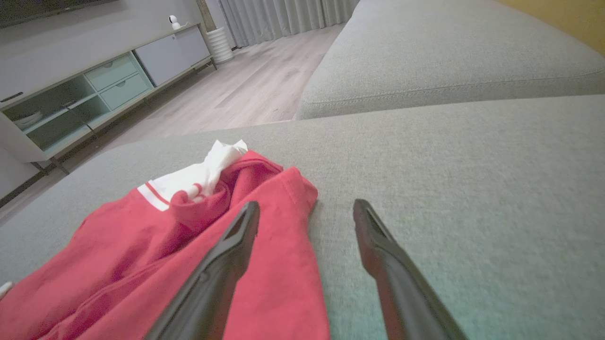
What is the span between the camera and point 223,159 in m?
0.18

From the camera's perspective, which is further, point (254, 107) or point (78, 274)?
point (254, 107)

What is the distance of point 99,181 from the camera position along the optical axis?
0.34 m

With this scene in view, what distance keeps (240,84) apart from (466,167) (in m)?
2.11

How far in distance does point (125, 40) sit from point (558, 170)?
2.95m

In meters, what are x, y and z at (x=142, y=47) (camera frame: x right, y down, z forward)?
(-1.340, -1.176, 1.883)

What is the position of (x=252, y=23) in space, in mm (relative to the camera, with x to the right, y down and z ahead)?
(-732, -2380, 3292)

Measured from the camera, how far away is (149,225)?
0.19 meters

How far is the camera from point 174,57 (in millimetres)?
2188

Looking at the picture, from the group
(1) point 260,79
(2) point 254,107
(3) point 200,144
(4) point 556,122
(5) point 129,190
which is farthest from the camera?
(1) point 260,79

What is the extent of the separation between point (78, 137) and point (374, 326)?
2175 mm

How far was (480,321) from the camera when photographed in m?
0.10

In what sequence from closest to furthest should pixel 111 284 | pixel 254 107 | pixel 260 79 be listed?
pixel 111 284 → pixel 254 107 → pixel 260 79

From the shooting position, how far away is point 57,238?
0.26 meters

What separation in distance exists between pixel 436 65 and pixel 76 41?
2.57m

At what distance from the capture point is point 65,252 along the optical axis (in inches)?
7.26

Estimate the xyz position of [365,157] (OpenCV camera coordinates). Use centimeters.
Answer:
(5.8, -2.9, 21.6)

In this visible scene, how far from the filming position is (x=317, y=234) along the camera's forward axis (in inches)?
6.40

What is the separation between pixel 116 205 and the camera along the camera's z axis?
0.23 meters

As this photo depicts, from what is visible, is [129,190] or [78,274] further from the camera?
[129,190]

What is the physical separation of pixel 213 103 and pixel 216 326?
1973 mm

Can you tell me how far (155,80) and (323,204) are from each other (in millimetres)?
2464

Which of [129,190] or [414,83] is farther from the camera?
[414,83]
